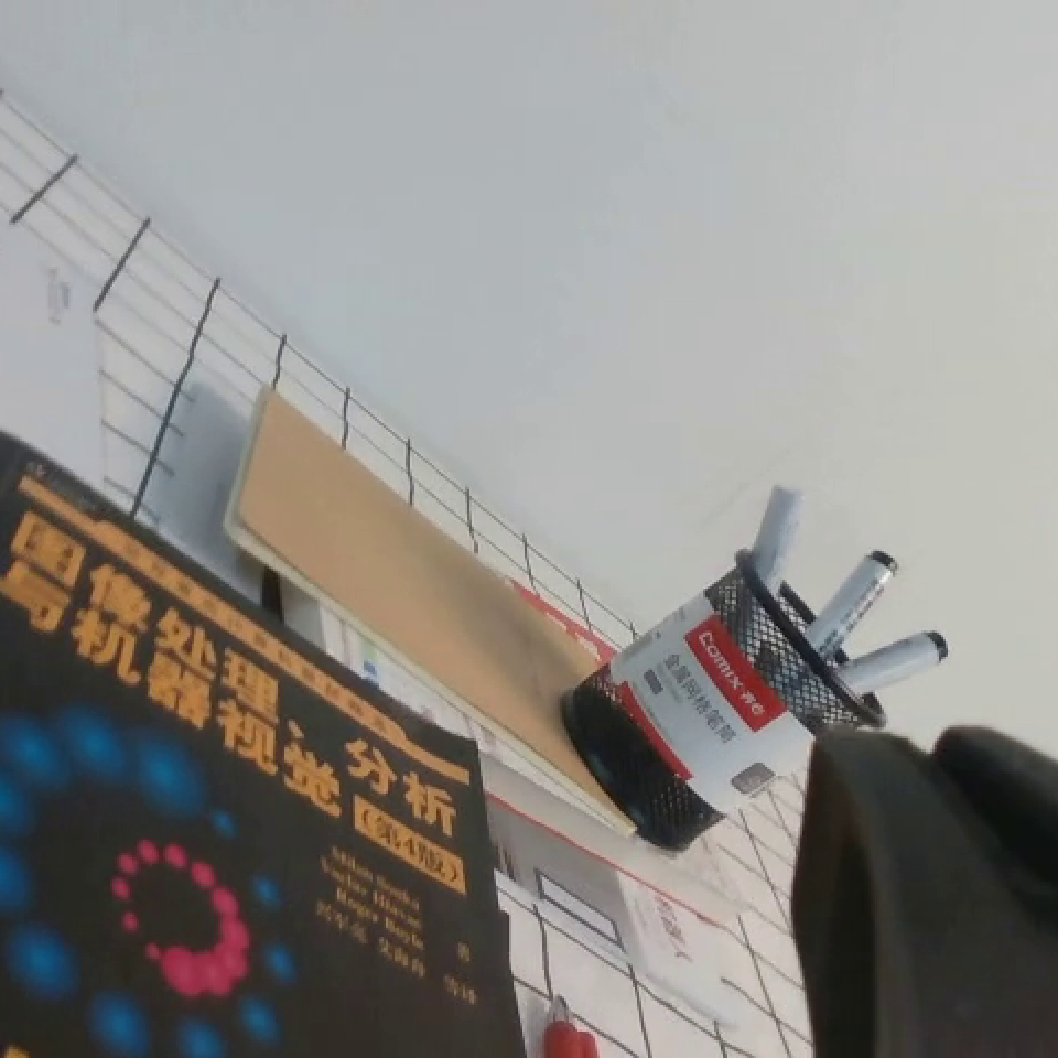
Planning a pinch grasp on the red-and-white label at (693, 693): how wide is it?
Around 0.048 m, I'd say.

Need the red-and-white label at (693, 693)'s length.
Best guess, 0.074 m.

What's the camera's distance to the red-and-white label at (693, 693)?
It's roughly 0.525 m from the lens.

